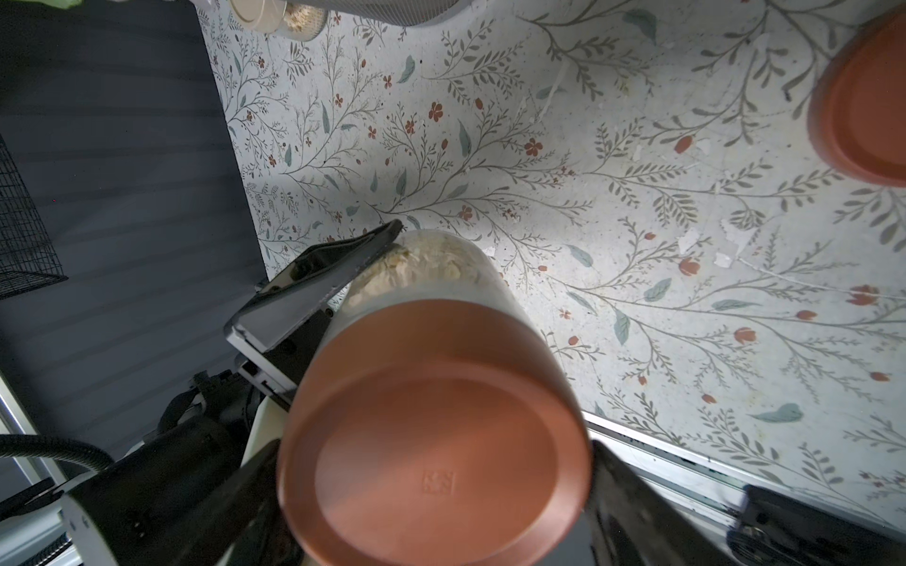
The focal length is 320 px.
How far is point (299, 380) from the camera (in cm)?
15.5
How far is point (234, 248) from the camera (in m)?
0.659
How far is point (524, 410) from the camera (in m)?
0.073
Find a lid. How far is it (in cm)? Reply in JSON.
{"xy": [435, 464], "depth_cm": 7.7}
